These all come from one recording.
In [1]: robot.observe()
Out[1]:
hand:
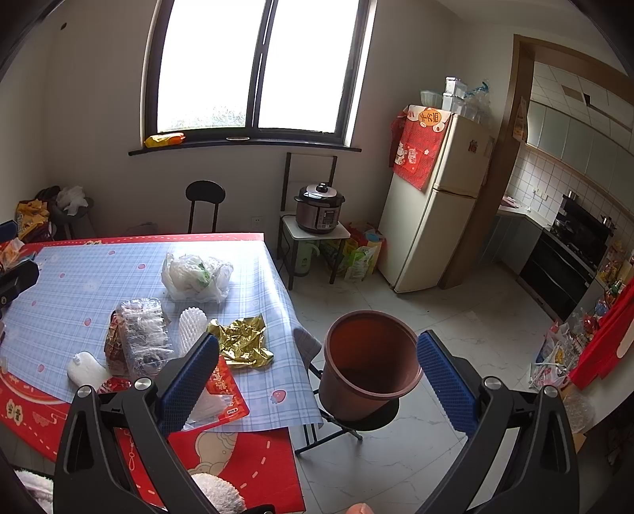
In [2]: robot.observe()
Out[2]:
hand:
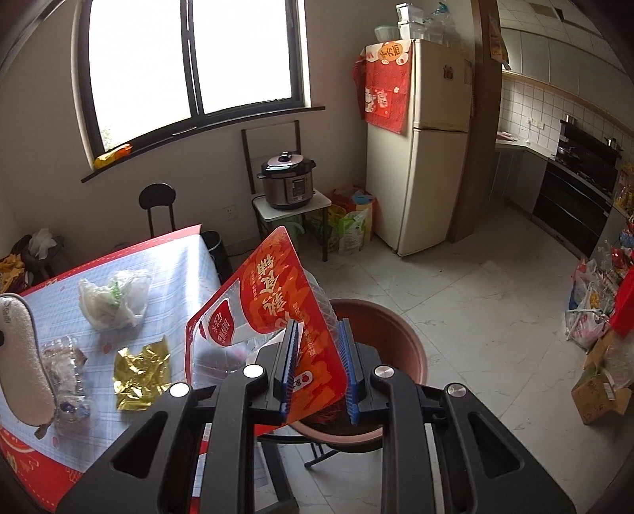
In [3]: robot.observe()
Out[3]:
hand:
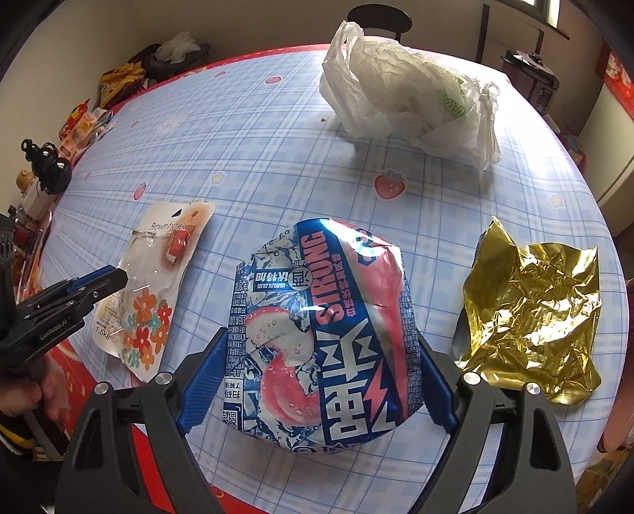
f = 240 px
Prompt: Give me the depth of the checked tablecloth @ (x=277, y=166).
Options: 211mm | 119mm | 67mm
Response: 211mm

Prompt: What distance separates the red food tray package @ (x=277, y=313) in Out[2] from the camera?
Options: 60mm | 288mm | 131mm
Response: 131mm

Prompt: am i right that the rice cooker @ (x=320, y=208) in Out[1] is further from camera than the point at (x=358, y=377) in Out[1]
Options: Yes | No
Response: Yes

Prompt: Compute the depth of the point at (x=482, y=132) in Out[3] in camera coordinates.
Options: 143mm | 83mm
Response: 143mm

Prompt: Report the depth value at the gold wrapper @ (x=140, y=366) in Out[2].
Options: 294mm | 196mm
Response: 294mm

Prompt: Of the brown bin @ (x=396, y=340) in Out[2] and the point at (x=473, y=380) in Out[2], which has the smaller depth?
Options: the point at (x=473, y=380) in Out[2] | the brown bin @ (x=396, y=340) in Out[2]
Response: the brown bin @ (x=396, y=340) in Out[2]

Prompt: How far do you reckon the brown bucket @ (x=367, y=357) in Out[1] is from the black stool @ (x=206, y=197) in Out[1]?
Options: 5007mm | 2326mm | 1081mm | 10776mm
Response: 1081mm

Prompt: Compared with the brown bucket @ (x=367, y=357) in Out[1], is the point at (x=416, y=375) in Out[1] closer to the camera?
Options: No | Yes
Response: Yes

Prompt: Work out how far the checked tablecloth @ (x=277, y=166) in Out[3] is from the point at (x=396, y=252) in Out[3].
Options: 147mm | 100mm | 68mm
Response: 147mm

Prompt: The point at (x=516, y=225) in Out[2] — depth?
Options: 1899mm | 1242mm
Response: 1899mm

